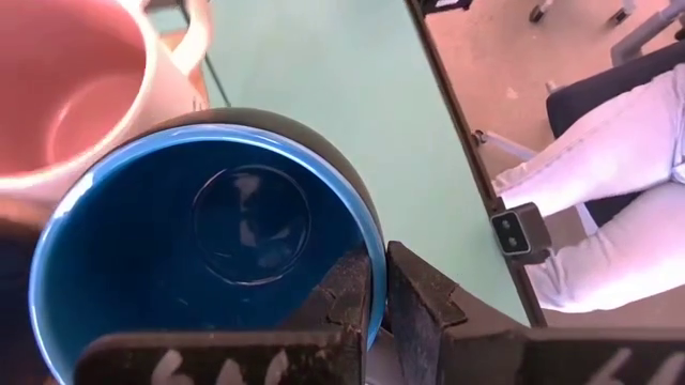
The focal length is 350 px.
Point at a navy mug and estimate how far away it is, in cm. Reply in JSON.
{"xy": [200, 229], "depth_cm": 15.3}
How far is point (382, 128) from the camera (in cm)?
38.5
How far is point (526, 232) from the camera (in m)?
0.326
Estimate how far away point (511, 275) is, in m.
0.365
